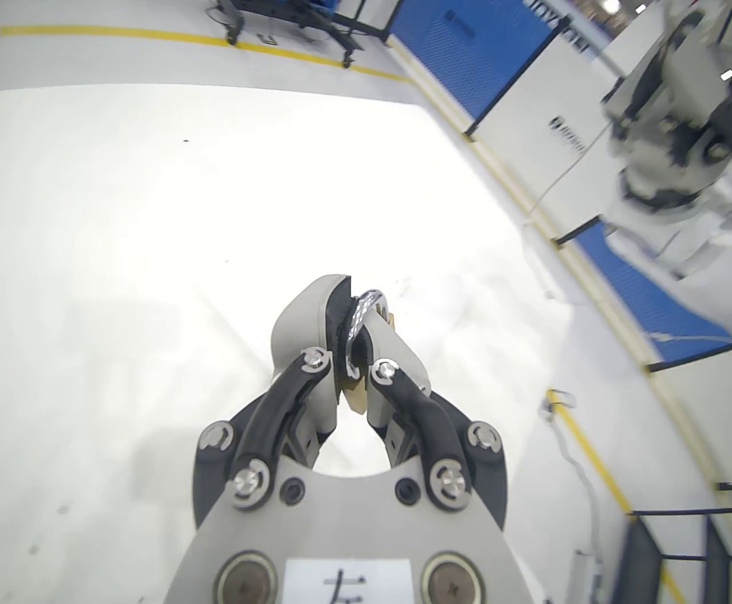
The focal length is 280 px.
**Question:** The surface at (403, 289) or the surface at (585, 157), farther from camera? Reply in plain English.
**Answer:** Of the surface at (403, 289) and the surface at (585, 157), the camera is farther from the surface at (585, 157).

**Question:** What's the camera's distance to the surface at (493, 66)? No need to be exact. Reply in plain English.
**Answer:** The distance between the lens and the surface at (493, 66) is 2.5 m.

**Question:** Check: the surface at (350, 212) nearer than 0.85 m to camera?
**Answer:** Yes

